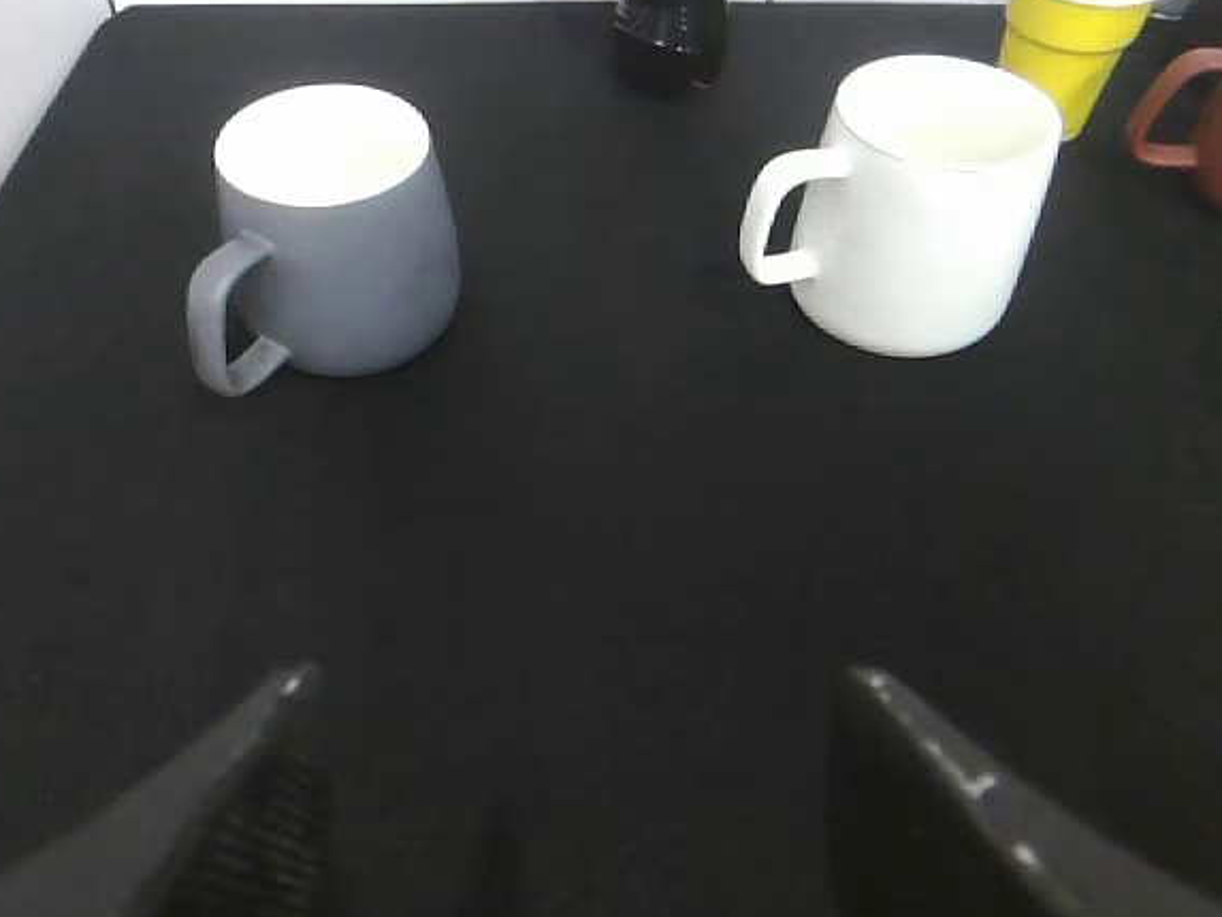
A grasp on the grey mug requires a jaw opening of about 0.090 m.
